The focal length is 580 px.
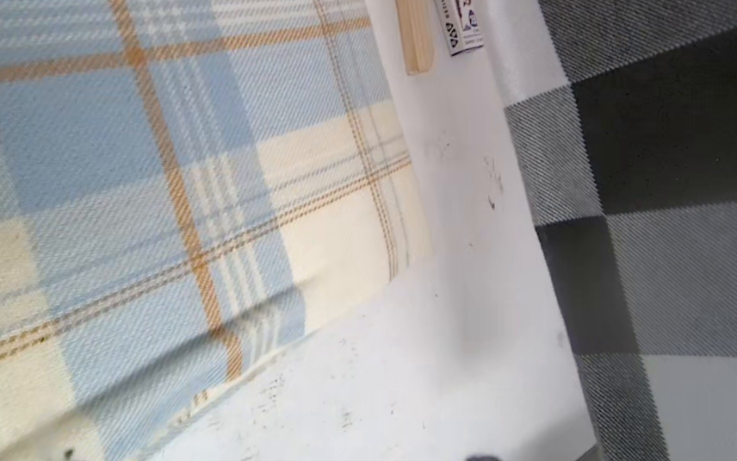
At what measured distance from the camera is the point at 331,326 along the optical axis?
368mm

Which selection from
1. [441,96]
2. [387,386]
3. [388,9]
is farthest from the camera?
[441,96]

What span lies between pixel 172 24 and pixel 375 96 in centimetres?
18.1

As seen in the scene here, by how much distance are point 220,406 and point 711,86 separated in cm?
27.8

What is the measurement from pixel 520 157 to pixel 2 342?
28.0cm

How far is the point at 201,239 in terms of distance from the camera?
11.12 inches

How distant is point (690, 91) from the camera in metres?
0.300

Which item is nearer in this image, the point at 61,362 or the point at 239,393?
the point at 61,362

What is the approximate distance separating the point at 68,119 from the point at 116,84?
30mm

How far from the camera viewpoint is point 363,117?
41.0cm

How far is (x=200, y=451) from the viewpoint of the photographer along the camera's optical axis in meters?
0.285

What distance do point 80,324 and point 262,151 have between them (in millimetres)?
132

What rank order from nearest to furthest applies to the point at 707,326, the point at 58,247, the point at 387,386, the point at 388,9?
the point at 58,247 < the point at 707,326 < the point at 387,386 < the point at 388,9

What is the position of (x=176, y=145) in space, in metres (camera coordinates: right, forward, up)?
(-0.096, 0.273, 0.040)

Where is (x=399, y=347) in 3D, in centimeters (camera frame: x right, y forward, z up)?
(1.7, 42.0, -7.3)

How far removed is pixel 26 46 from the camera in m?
0.217

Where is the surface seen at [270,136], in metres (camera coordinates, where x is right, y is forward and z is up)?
(-0.058, 0.326, 0.051)

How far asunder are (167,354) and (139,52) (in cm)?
13.5

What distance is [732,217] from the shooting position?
31.1cm

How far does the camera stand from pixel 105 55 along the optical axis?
247 mm

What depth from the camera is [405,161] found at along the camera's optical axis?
0.451m

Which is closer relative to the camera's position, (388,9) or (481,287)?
(388,9)

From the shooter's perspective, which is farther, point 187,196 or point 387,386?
point 387,386
